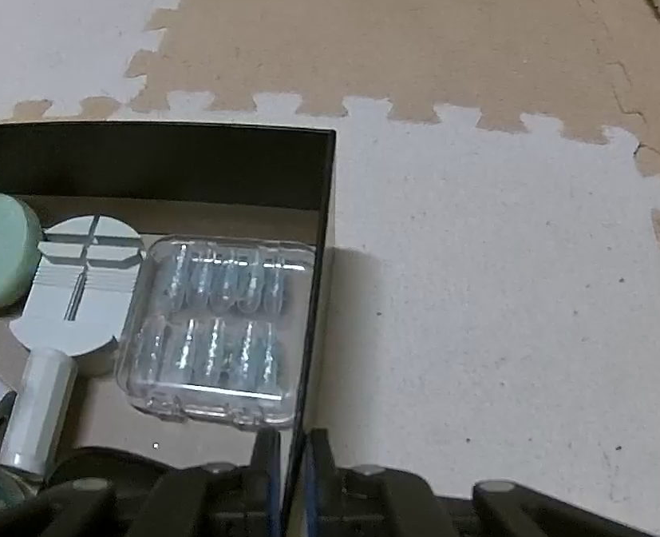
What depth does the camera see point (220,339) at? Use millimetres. 214 mm.
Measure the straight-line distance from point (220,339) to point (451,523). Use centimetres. 15.0 cm.
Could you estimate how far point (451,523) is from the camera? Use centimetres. 7.7 cm.
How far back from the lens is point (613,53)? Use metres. 0.340 m.
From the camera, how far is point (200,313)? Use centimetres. 22.0 cm.
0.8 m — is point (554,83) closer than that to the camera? Yep.
